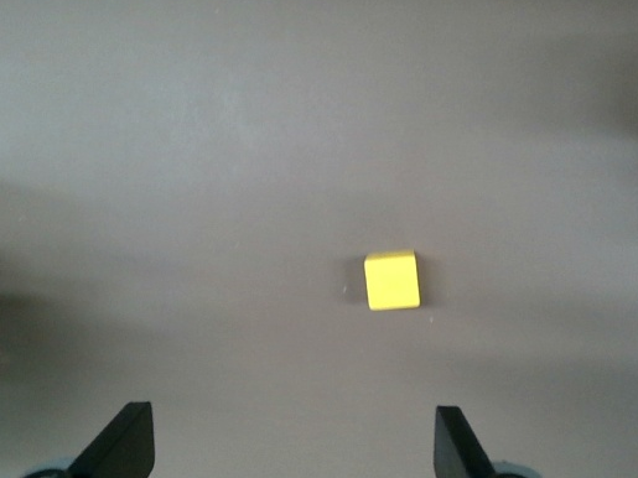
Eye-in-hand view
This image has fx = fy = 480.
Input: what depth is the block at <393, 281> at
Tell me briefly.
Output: The block at <393, 281> has a depth from the camera of 46.8 centimetres.
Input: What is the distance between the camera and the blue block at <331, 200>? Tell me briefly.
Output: This photo doesn't show any blue block.
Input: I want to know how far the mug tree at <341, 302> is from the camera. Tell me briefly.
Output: No mug tree in view, so I can't say.
